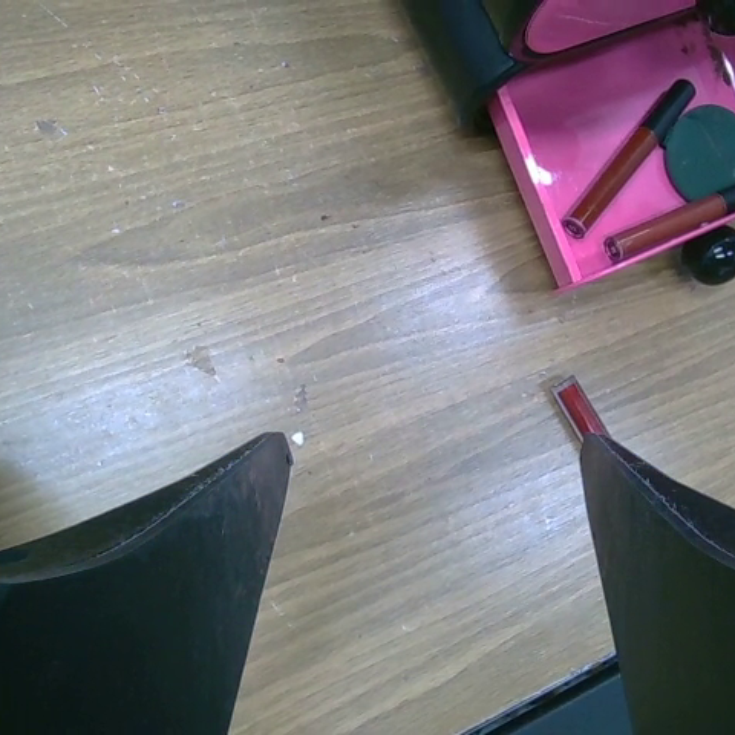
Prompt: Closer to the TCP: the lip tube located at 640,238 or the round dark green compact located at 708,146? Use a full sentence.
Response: Looking at the lip tube located at 640,238 and the round dark green compact located at 708,146, the one closer to the robot's fingers is the lip tube.

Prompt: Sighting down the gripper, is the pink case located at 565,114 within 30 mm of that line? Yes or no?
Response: No.

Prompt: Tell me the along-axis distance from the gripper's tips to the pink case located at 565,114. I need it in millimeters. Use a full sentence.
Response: In the pointing direction, the distance still to close between the jaws and the pink case located at 565,114 is 210 mm.

